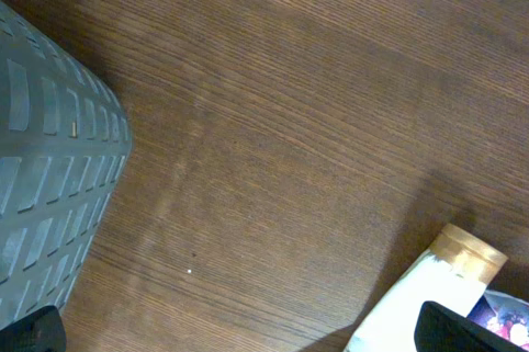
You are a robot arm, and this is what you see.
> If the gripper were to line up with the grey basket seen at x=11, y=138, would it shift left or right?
Looks like left.
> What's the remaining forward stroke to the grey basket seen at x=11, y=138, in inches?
It's 2.0 in.
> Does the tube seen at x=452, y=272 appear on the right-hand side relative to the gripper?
yes
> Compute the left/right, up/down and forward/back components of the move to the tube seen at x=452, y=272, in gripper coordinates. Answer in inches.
It's 6.3 in to the right, 3.8 in down and 5.7 in forward in the gripper's frame.
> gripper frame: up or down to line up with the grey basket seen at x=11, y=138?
It's up.
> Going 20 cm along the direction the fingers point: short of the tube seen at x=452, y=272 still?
no
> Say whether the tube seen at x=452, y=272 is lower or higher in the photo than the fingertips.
The tube seen at x=452, y=272 is higher in the photo.
